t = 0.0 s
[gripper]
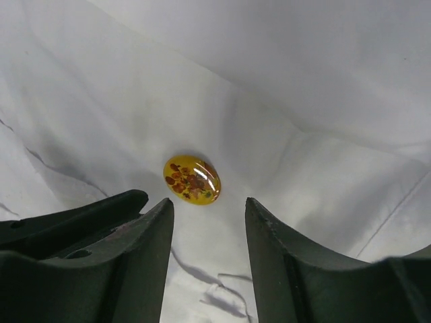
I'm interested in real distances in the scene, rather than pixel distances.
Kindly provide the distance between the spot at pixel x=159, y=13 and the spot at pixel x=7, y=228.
around 157 mm
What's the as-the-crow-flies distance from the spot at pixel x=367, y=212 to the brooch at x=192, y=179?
around 107 mm
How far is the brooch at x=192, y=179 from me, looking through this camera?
around 183 mm
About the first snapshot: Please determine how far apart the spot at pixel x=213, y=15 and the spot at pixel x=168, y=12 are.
around 26 mm
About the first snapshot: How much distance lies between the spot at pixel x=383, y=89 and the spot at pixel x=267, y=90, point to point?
around 50 mm
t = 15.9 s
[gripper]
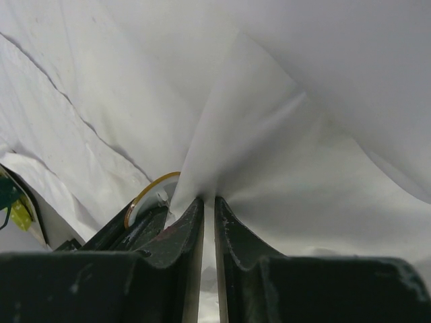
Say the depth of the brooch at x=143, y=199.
around 142 mm
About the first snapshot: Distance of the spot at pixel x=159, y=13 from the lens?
around 136 mm
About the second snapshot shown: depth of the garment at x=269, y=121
around 143 mm
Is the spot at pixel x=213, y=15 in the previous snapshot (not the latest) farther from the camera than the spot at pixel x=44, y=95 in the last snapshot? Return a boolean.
false
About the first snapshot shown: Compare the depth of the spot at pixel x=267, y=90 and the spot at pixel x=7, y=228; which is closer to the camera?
the spot at pixel x=267, y=90
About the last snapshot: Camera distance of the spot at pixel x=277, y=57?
around 125 mm
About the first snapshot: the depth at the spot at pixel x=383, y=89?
around 97 mm
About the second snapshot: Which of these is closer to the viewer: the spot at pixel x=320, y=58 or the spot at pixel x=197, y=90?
the spot at pixel x=320, y=58
